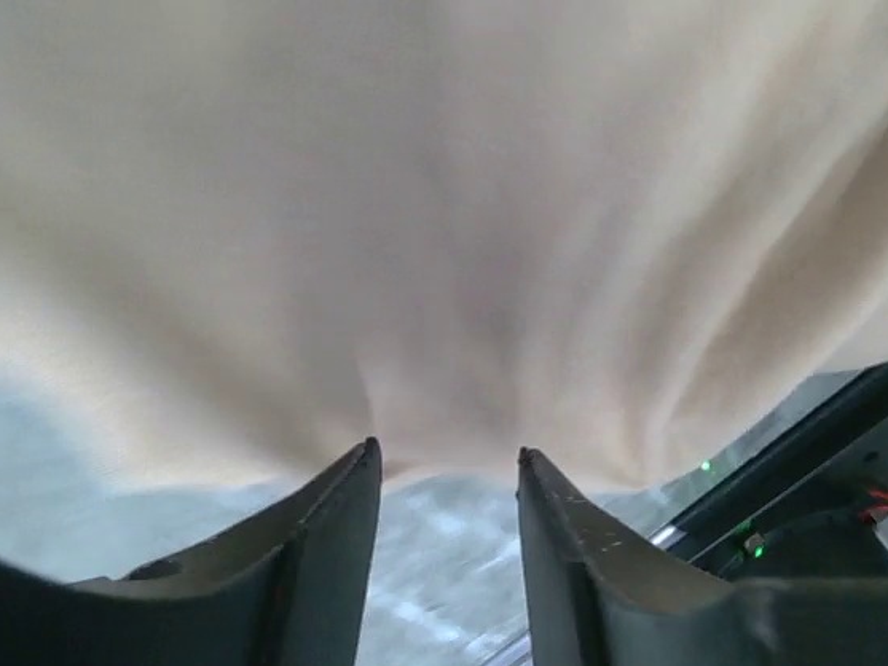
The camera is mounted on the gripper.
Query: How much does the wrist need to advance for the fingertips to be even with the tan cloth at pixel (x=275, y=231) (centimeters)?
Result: 2.5 centimeters
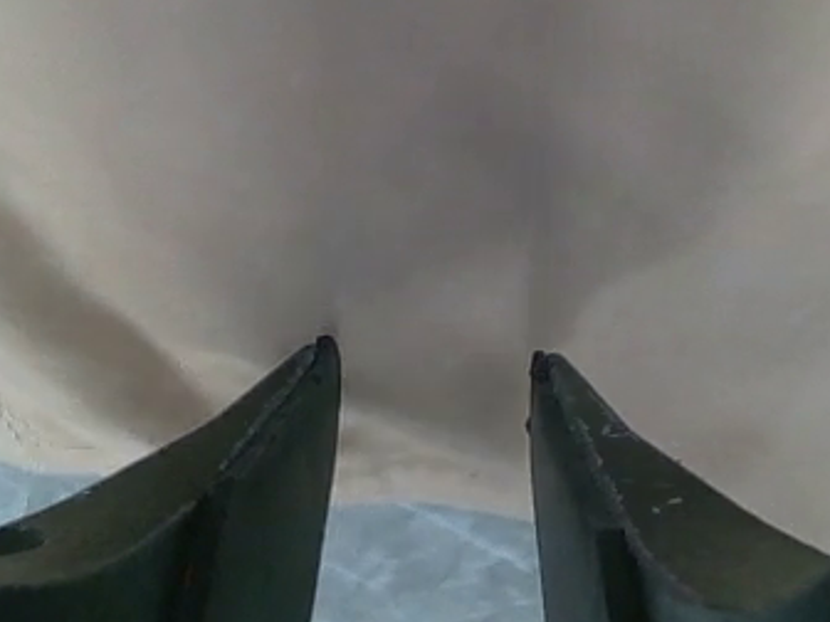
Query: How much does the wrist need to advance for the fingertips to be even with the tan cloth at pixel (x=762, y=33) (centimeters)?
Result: 3.1 centimeters
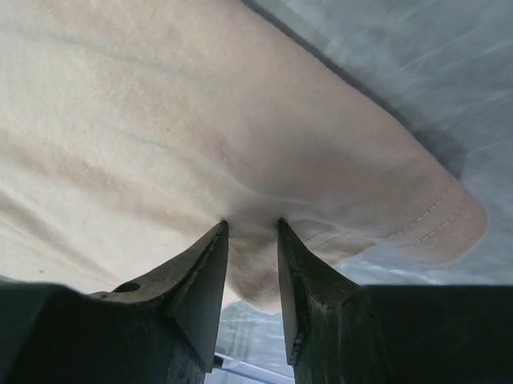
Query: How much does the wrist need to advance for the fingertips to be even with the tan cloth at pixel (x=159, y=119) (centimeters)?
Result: 1.0 centimeters
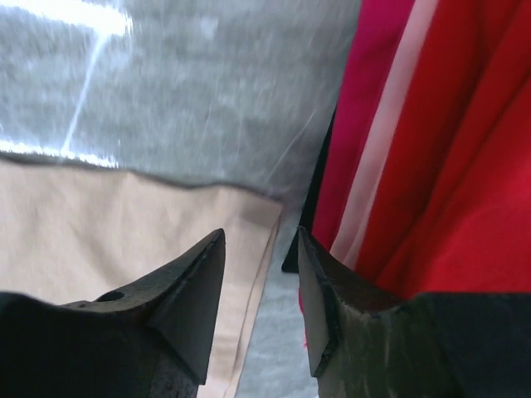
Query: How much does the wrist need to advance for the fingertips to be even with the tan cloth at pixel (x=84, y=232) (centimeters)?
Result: 1.2 centimeters
